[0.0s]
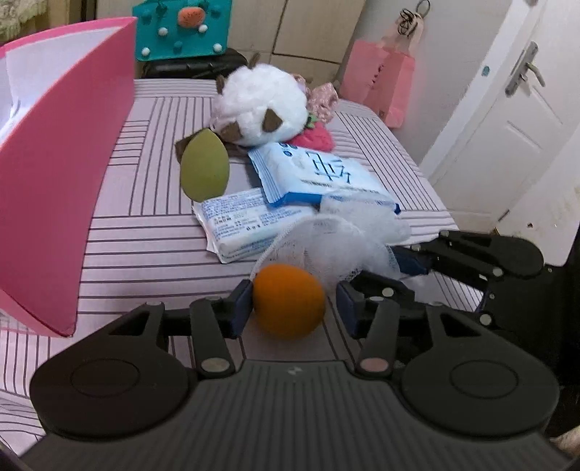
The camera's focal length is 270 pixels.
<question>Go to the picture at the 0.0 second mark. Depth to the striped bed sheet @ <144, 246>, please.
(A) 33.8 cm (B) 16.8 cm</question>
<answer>B</answer>
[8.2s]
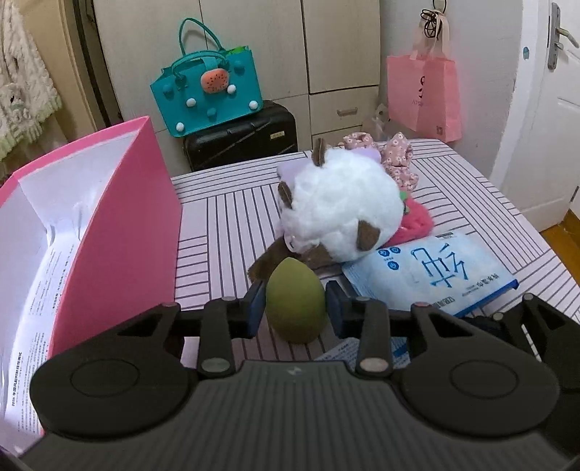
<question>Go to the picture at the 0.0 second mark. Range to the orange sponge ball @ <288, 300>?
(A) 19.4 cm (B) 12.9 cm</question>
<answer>B</answer>
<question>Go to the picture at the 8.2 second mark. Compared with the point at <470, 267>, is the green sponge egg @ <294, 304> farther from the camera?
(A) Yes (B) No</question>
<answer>B</answer>
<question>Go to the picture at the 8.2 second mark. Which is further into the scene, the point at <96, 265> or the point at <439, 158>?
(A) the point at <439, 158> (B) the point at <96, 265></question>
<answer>A</answer>
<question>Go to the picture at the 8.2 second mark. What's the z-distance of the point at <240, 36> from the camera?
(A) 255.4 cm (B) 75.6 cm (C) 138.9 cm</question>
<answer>B</answer>
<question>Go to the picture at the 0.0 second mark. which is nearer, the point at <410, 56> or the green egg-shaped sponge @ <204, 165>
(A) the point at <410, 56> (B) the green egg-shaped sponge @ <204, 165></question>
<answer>B</answer>
